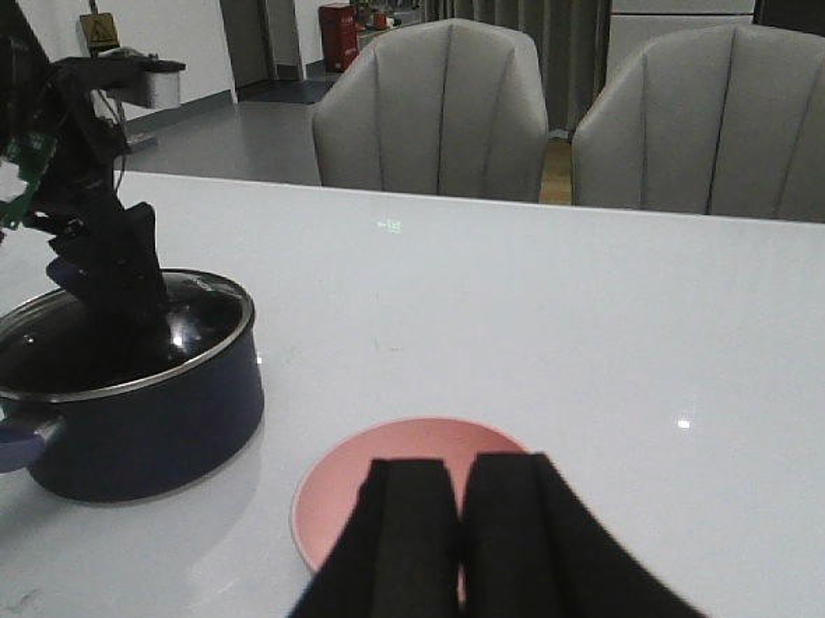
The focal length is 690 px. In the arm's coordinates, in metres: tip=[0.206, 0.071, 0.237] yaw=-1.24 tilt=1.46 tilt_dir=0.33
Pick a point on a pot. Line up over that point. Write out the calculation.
Pot: pixel (122, 413)
Spot straight below the gripper: (461, 508)
Gap right in the image ≈ -0.202 m
Gap up in the image ≈ 0.244 m
Image right, in the arm's axes = (cos(yaw), sin(yaw)) = (cos(-1.24), sin(-1.24)) = (0.325, -0.946)
Image up, in the arm's axes = (-sin(yaw), cos(yaw)) = (0.946, 0.325)
Move = gap right * image right + gap up * image up = -0.202 * (0.325, -0.946) + 0.244 * (0.946, 0.325) = (0.165, 0.270) m
Goal = tip + move = (0.206, 0.071) + (0.165, 0.270) = (0.371, 0.341) m
Length of the move = sqrt(0.165^2 + 0.270^2) = 0.316 m
Lined up already (within 0.02 m)? 0.316 >= 0.02, so no
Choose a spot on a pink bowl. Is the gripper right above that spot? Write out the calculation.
Pink bowl: pixel (325, 499)
Spot straight below the gripper: (461, 508)
Gap right in the image ≈ -0.083 m
Gap up in the image ≈ 0.200 m
Image right, in the arm's axes = (cos(yaw), sin(yaw)) = (cos(-1.24), sin(-1.24)) = (0.325, -0.946)
Image up, in the arm's axes = (-sin(yaw), cos(yaw)) = (0.946, 0.325)
Move = gap right * image right + gap up * image up = -0.083 * (0.325, -0.946) + 0.200 * (0.946, 0.325) = (0.162, 0.144) m
Goal = tip + move = (0.206, 0.071) + (0.162, 0.144) = (0.368, 0.215) m
Length of the move = sqrt(0.162^2 + 0.144^2) = 0.217 m
Lined up (within 0.02 m)? 0.217 >= 0.02, so no
